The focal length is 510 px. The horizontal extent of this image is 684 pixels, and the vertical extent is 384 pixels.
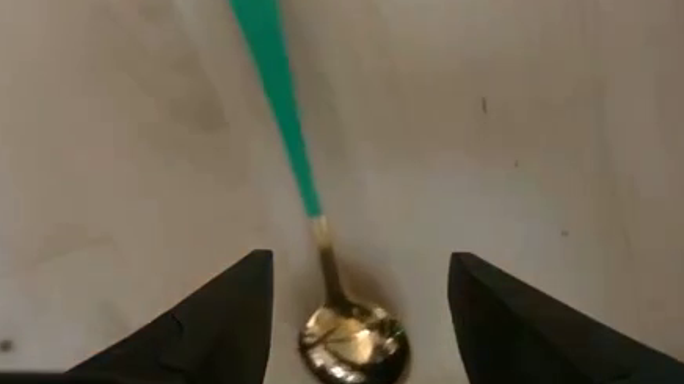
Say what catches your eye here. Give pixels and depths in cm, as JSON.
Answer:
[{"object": "gold bowl", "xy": [352, 344], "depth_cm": 16.0}, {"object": "teal-handled spoon", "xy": [267, 69], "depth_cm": 13.3}]

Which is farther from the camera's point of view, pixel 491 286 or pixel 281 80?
pixel 281 80

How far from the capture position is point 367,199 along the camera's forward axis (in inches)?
5.82

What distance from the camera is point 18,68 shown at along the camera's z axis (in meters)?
0.132

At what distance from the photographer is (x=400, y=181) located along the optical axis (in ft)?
0.477

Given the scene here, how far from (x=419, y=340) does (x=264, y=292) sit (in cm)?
9.2

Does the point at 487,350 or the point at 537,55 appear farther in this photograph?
the point at 537,55

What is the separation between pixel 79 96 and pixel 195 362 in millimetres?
105

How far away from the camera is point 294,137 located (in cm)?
14.0

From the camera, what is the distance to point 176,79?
5.28 inches

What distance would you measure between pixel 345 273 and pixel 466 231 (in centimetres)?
3.8

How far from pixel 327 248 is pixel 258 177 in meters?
0.030

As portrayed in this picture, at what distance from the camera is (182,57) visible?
0.132 metres

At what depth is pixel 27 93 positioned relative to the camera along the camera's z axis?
13.5cm

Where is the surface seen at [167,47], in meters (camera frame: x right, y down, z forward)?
(-0.046, -0.038, 0.131)

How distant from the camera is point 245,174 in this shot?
145mm

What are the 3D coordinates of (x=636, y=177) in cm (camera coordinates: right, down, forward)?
(8.2, -0.4, 14.5)
